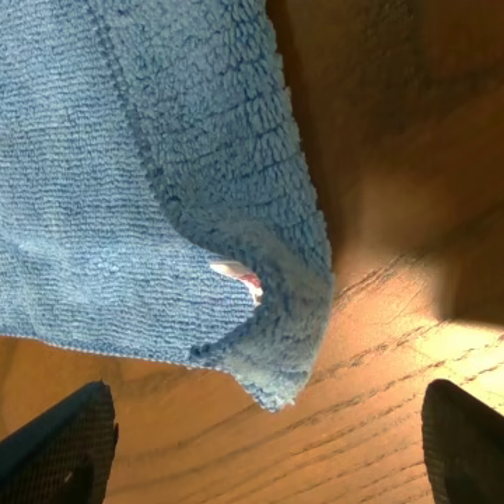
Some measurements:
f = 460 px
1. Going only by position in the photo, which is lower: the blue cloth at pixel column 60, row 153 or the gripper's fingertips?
the gripper's fingertips
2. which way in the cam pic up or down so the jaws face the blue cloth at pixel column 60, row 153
up
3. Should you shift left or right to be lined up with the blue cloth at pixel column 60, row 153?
left
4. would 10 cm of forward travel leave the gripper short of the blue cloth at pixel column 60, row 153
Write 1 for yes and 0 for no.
0
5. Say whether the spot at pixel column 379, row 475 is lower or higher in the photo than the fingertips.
lower
